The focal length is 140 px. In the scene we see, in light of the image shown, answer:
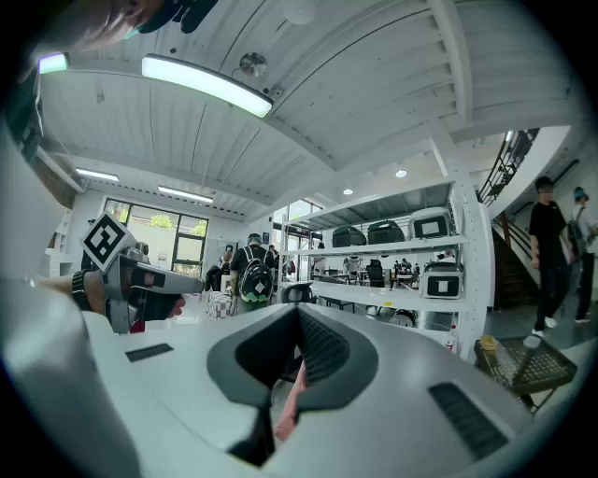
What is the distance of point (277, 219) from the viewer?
5793mm

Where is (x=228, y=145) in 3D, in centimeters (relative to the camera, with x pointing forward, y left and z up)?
(178.3, 106.7, 139.3)

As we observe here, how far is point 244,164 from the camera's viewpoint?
2.269 meters

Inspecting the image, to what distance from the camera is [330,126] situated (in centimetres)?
145.1

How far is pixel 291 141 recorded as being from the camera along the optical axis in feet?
4.950

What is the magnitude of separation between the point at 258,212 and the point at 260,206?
0.778 ft

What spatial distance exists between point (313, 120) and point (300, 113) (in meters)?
0.183

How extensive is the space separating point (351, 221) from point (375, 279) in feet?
5.860

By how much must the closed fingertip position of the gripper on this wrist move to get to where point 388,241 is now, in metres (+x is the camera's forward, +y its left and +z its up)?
(1.003, -0.789, 0.013)

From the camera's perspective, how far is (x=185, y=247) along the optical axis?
12.701 ft

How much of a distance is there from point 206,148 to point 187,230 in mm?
3297

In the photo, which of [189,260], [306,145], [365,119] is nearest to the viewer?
[365,119]

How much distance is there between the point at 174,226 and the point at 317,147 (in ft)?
15.605

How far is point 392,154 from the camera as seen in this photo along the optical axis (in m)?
1.440

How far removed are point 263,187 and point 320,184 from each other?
137.8 cm

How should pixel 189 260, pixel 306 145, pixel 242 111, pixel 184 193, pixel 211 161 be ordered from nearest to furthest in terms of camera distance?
1. pixel 242 111
2. pixel 306 145
3. pixel 211 161
4. pixel 184 193
5. pixel 189 260

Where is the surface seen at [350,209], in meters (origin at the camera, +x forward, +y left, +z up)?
(1.398, -0.541, 0.283)

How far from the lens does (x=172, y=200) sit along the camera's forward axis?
3.483 metres

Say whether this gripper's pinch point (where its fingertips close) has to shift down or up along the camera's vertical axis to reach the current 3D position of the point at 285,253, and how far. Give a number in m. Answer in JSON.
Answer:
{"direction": "down", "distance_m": 0.172}

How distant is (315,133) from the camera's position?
5.209 feet

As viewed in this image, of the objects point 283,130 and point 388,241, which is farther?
point 283,130

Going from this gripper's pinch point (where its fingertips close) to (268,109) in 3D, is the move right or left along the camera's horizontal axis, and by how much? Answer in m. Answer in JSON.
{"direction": "left", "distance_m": 0.252}

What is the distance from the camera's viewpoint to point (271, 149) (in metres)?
1.924

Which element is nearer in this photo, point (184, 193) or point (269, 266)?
point (269, 266)

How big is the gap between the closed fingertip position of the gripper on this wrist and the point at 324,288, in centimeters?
147.1

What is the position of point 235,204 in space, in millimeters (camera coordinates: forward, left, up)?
(4114, 1960, 994)
